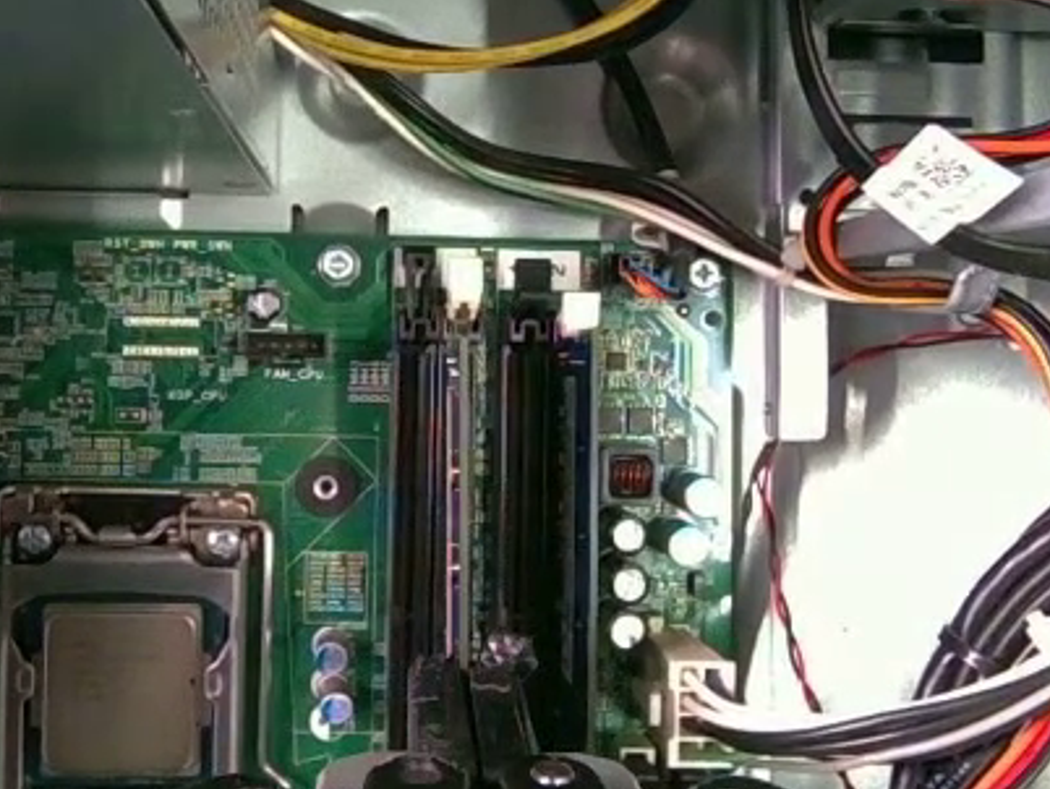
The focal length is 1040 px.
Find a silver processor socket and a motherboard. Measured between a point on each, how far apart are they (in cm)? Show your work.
Silver processor socket: at (121, 659), depth ≈ 19.5 cm
Motherboard: at (168, 335), depth ≈ 20.4 cm
Difference in the image plane ≈ 6.1 cm
Depth difference = 20.4 − 19.5 = 0.9 cm
Distance = √(difference in the image plane² + depth difference²) = √(6.1² + 0.9²) = 6.2 cm
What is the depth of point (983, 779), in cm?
15.4
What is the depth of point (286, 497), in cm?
20.3
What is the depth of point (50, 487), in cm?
20.0
